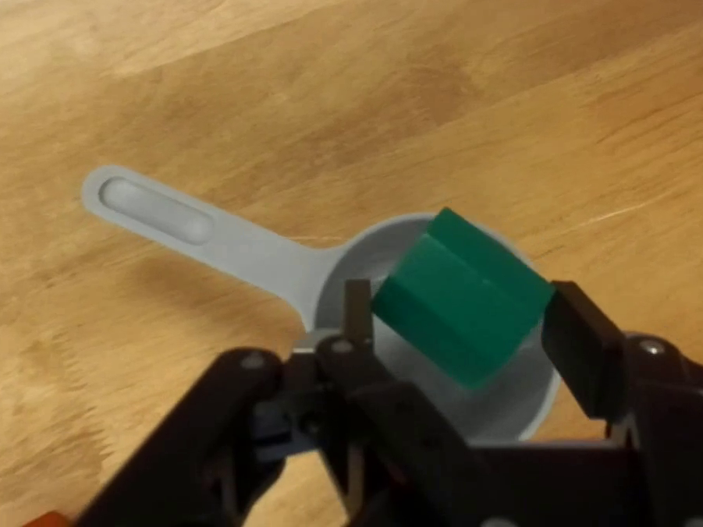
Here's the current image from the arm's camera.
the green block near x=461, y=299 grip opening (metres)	0.039
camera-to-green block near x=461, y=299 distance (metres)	0.158
